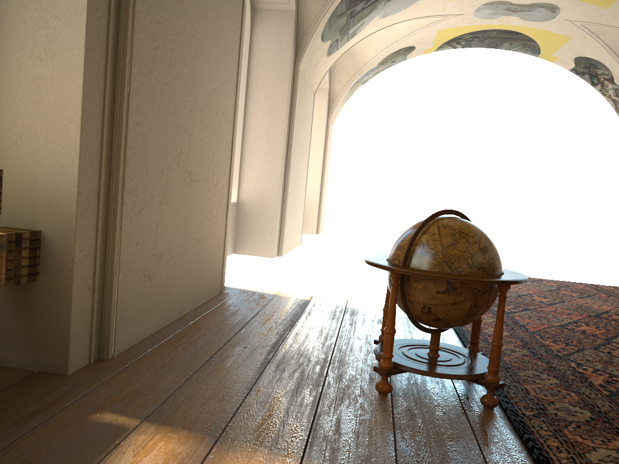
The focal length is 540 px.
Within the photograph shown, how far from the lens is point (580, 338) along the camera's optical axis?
648 cm

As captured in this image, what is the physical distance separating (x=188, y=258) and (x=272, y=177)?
586 cm

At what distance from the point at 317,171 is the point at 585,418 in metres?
16.0

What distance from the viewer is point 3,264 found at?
11.3 feet

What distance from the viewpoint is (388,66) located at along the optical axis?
67.0 ft

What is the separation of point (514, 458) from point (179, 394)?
2193 mm

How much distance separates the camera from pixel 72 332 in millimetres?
3877

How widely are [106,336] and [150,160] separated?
1.54m

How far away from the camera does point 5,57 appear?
3.75 meters

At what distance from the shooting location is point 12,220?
3838 millimetres

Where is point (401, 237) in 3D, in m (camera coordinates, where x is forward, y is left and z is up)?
(4.27, -0.73, 0.04)

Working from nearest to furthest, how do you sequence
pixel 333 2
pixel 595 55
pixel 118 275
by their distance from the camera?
pixel 118 275
pixel 333 2
pixel 595 55

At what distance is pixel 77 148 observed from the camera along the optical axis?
373cm

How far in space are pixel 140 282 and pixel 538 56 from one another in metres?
19.4

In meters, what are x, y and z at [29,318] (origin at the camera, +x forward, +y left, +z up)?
(3.88, 2.02, -0.55)

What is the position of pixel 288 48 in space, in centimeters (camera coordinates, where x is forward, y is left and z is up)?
(1127, 44, 410)

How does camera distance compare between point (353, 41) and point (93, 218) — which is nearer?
point (93, 218)

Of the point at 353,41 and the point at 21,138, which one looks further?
the point at 353,41

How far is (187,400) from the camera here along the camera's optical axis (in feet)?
11.9

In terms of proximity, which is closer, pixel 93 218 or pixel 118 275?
pixel 93 218

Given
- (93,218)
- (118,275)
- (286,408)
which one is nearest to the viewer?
(286,408)

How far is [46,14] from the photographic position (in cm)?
369

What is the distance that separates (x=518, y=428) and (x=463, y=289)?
1.00 metres
